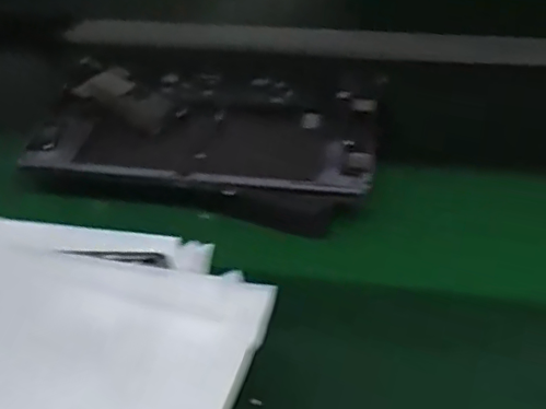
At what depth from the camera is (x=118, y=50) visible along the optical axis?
1.879 feet

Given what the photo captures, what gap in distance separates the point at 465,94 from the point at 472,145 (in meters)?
0.089

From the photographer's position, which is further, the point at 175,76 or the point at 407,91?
the point at 407,91

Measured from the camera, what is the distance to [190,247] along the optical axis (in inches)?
13.05

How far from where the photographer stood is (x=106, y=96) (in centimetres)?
51.8

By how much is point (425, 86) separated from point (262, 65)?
0.601 m

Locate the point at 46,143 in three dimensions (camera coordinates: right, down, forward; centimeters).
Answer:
(-17.0, -4.5, 48.6)

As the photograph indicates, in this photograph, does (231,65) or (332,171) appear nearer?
(332,171)

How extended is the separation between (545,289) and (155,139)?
1.066 feet

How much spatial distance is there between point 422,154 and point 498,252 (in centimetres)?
61.2

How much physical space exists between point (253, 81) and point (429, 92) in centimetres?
61.4

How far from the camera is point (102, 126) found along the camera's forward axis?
1.640 ft

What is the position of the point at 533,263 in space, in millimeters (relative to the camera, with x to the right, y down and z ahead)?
(209, 47, 542)

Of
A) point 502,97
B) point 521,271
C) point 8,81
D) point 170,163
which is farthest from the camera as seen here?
point 502,97

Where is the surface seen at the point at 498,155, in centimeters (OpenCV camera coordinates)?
(37.1, -8.0, 110.9)

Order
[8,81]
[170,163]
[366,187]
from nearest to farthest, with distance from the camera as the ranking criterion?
[366,187], [170,163], [8,81]

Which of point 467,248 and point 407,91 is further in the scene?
point 407,91

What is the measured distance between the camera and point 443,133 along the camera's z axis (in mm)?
1123

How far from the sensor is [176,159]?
0.491m

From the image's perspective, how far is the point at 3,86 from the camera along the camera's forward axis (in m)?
0.659

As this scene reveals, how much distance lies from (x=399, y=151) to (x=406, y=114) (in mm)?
62

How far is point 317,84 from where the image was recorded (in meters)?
0.538

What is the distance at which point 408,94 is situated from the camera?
1096 mm
